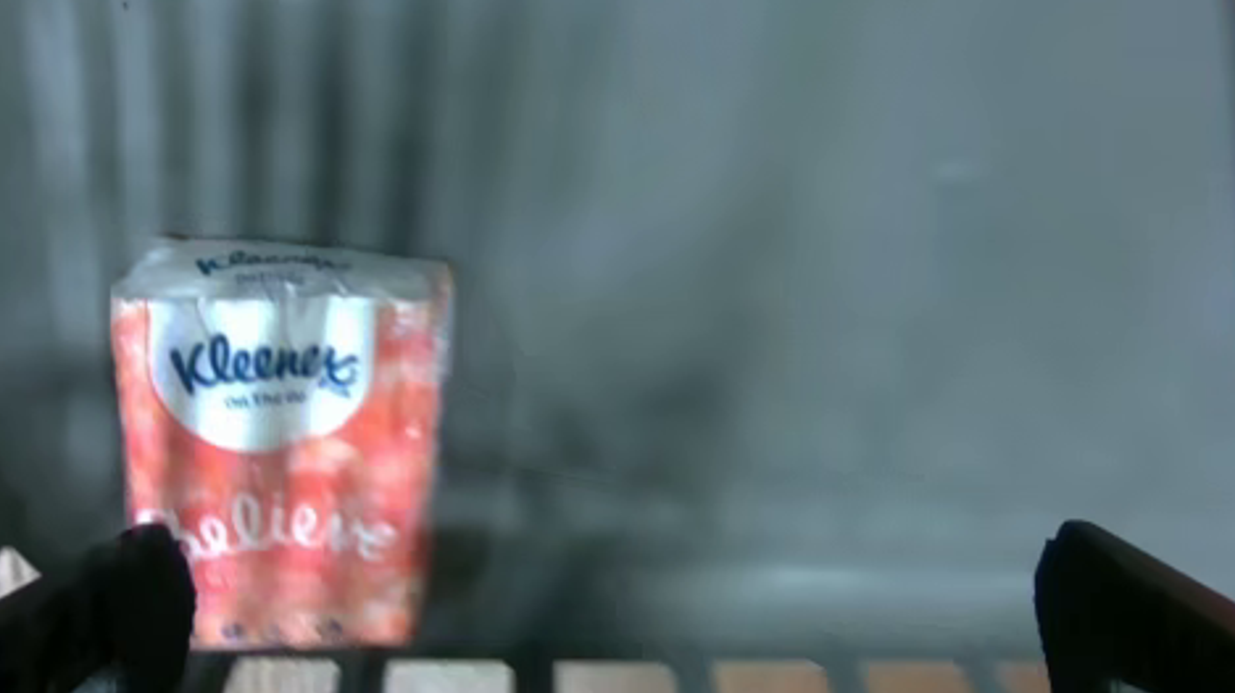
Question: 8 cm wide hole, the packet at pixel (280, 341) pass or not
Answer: Yes

